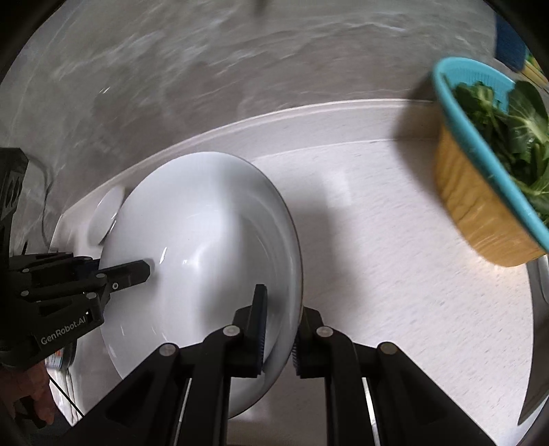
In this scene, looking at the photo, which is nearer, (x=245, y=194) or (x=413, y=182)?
(x=245, y=194)

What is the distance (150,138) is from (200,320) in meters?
0.302

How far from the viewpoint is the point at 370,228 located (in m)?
0.219

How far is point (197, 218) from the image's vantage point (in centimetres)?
16.2

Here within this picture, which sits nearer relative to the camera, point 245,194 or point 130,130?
point 245,194

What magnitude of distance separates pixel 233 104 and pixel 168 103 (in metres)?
0.096

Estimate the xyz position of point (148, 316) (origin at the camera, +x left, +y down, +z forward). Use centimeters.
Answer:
(11.4, 7.4, 15.5)

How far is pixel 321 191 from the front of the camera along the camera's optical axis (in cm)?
25.3

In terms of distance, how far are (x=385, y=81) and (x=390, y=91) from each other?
1.9 cm

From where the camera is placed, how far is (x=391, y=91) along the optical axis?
211 mm

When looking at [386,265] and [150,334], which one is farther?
[386,265]

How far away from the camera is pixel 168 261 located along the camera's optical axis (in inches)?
6.71

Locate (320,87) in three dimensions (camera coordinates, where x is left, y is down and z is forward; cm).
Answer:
(-6.3, -19.6, 22.6)

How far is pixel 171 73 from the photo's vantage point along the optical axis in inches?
7.22

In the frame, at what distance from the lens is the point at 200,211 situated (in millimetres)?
160

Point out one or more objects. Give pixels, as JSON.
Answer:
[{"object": "yellow basket", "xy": [480, 213]}]

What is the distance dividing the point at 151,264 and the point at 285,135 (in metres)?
0.243

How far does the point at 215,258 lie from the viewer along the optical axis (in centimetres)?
16.6
